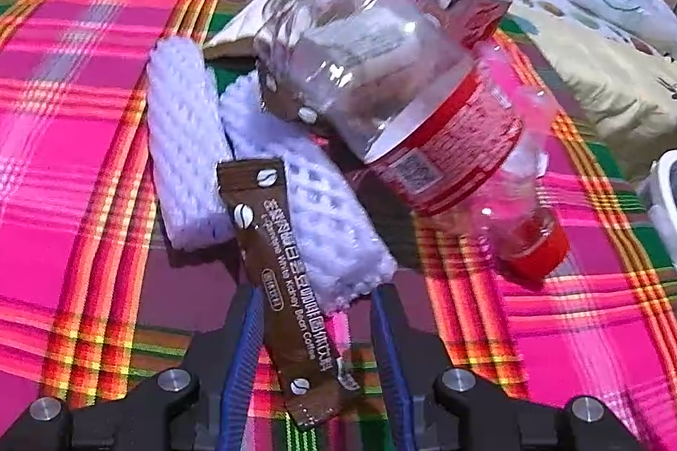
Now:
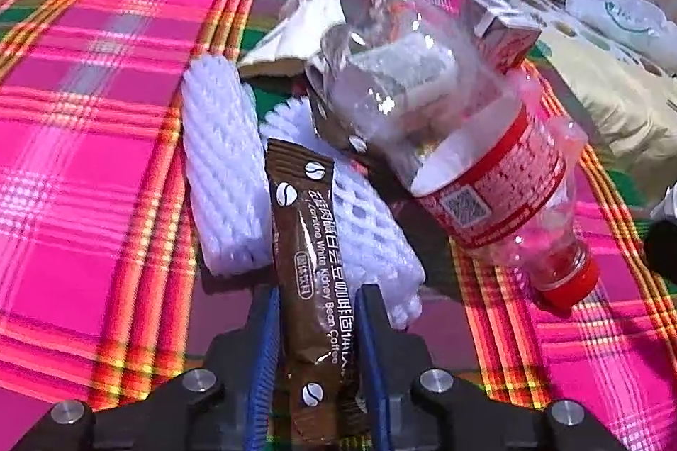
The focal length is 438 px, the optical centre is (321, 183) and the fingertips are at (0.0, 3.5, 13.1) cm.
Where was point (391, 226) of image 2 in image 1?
[347, 202]
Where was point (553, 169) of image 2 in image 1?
[508, 131]
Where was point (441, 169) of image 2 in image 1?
[395, 136]
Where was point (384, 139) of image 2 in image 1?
[339, 110]
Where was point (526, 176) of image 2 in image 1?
[477, 138]
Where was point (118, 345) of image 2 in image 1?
[73, 317]
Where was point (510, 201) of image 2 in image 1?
[460, 163]
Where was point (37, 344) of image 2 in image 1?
[0, 317]
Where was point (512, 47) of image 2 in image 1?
[480, 18]
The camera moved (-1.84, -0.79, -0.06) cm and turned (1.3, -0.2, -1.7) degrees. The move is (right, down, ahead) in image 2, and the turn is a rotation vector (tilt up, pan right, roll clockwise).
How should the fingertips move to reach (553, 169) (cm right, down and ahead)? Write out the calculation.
Same point in image 1: (508, 131)
Lens distortion: too large to triangulate
Depth ~ 14.5 cm
Right of the camera ~ 8.6 cm
Down from the camera ~ -0.5 cm
From the fingertips = (right, down, depth) - fingertips = (8.6, -0.5, 14.5) - (0.0, 3.5, 13.1) = (8.6, -4.0, 1.4) cm
Between the fingers? no
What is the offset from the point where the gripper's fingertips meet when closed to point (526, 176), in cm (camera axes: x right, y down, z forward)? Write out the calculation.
Same point in image 1: (477, 138)
Lens distortion: too large to triangulate
Depth ~ 14.2 cm
Right of the camera ~ 7.2 cm
Down from the camera ~ -0.2 cm
From the fingertips = (right, down, depth) - fingertips = (7.2, -0.2, 14.2) - (0.0, 3.5, 13.1) = (7.2, -3.7, 1.1) cm
Between the fingers? no
